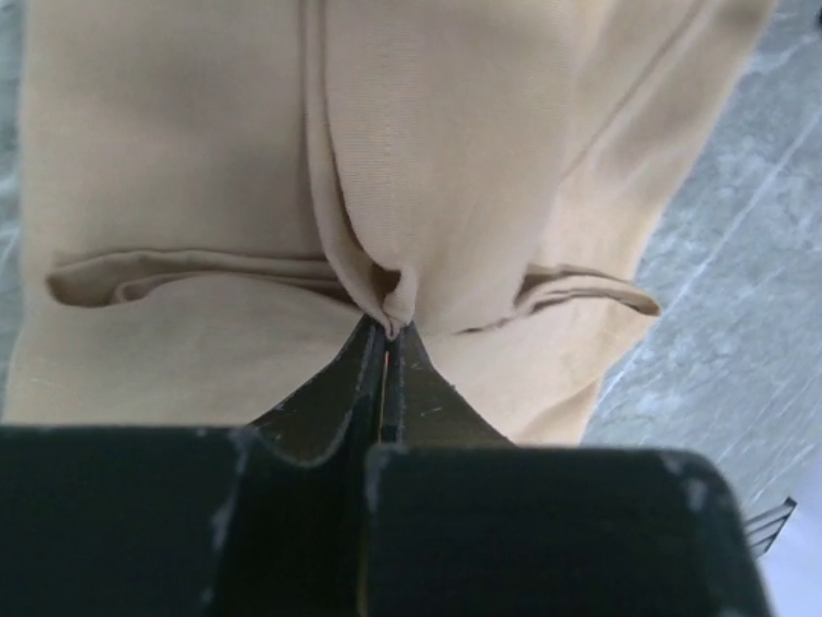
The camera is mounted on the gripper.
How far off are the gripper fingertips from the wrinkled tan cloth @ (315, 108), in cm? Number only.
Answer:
5.6
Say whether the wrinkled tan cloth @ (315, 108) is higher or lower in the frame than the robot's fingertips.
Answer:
higher
